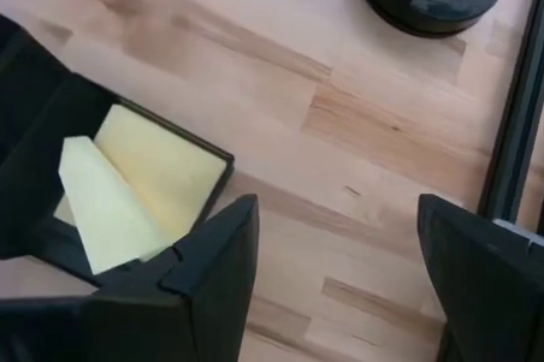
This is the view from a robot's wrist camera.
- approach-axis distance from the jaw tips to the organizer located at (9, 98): 79 millimeters
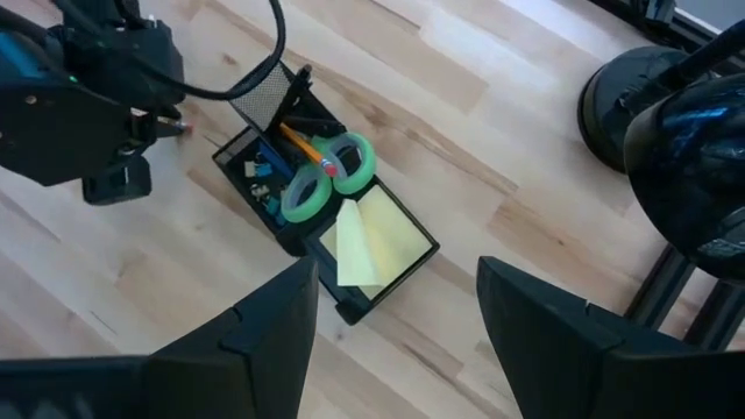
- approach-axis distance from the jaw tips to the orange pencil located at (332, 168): 128 millimeters
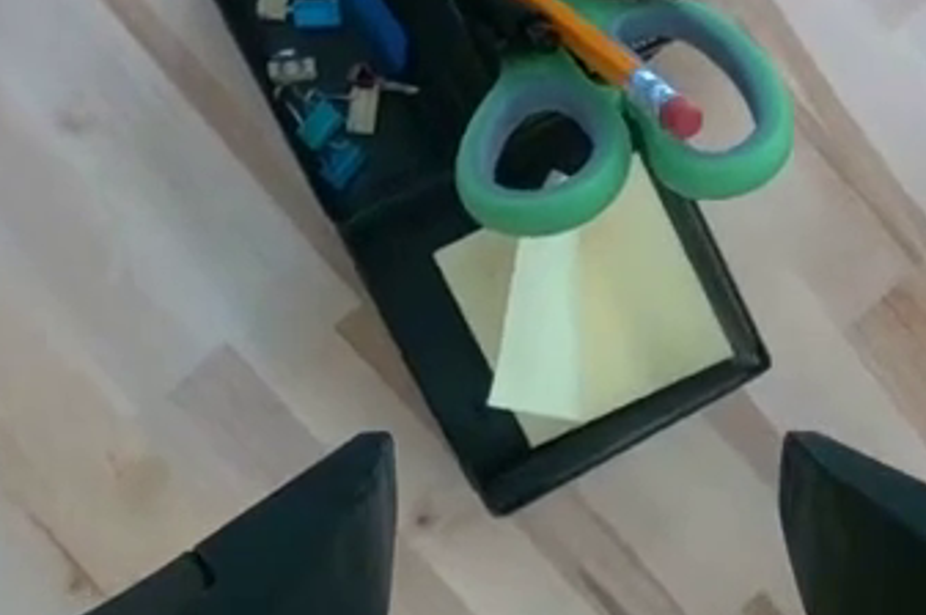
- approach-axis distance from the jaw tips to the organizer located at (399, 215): 199 millimeters
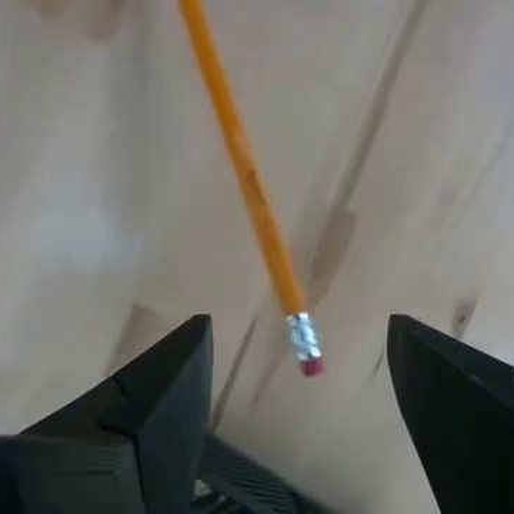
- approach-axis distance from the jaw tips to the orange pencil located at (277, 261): 70 millimeters
